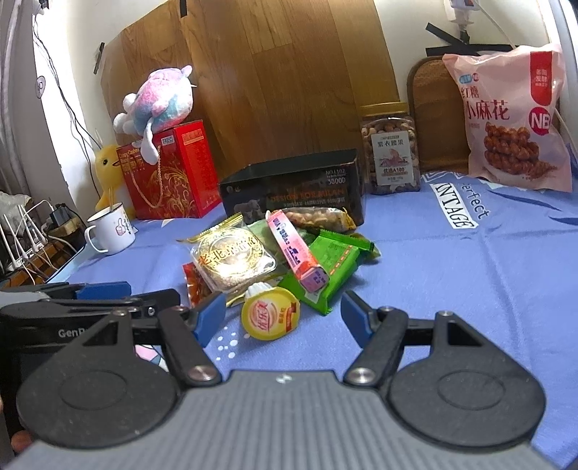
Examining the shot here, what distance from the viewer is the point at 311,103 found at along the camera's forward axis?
48.2 centimetres

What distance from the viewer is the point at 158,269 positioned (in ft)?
1.159

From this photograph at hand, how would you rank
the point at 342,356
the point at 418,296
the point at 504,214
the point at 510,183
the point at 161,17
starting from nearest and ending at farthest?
the point at 342,356 < the point at 418,296 < the point at 504,214 < the point at 510,183 < the point at 161,17

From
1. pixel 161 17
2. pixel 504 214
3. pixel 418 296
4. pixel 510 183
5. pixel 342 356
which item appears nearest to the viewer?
pixel 342 356

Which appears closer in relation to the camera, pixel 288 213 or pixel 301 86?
pixel 288 213

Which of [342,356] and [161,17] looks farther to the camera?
[161,17]

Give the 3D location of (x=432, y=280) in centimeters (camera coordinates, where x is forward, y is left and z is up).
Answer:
(21.2, -13.6, -4.3)

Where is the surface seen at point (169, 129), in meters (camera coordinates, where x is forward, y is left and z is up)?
(0.460, 0.216, 0.197)

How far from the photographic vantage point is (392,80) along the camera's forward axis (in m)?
0.413

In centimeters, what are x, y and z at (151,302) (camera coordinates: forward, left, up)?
(16.2, 8.8, -4.8)

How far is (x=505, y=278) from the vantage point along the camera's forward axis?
0.174m

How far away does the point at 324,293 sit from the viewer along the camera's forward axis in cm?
22.2

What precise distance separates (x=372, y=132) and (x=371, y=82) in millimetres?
126

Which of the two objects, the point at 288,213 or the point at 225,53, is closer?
the point at 288,213

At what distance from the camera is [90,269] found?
42.9cm

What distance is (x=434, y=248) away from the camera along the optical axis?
246 mm

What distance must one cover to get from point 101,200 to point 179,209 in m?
0.250

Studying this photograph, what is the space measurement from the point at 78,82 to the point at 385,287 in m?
1.005

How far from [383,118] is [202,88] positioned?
396mm

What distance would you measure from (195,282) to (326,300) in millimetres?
150

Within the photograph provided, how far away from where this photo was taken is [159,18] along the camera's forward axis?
1.462 ft

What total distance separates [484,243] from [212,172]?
52.4 cm

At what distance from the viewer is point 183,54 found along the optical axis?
0.490 metres
